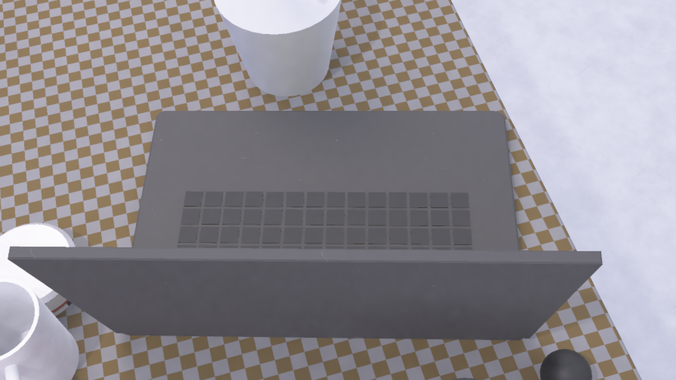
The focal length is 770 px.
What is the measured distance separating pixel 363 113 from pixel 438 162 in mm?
93

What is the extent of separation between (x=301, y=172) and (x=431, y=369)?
220 millimetres

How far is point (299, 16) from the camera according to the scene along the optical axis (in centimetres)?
69.9

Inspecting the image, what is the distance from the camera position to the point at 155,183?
2.382ft

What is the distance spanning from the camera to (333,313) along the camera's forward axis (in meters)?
0.567

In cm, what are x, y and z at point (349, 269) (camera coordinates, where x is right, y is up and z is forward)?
(0.7, -4.8, 46.0)

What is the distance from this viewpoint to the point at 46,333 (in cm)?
58.2

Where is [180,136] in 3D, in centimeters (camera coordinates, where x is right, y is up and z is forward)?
(-15.5, 5.2, 75.4)

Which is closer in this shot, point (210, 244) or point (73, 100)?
point (210, 244)

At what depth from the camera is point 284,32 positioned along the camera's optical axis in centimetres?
69.0

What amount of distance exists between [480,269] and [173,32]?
522mm

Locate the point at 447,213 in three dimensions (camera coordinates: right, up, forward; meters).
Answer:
(0.099, -0.022, 0.698)

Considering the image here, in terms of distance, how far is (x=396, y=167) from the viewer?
2.388 ft

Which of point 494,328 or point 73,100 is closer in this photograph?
point 494,328

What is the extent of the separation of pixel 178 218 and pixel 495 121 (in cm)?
31.8

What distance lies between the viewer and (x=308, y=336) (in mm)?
649

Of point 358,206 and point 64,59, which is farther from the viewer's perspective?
point 64,59

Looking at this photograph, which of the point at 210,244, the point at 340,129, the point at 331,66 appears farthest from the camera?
the point at 331,66

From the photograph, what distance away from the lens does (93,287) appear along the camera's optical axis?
0.511 metres

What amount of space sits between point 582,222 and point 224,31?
1063 mm

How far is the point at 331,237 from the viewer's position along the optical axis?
68.8cm

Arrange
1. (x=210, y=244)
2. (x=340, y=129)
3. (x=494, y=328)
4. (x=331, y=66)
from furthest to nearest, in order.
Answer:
1. (x=331, y=66)
2. (x=340, y=129)
3. (x=210, y=244)
4. (x=494, y=328)

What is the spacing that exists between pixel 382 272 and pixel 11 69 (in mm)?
551
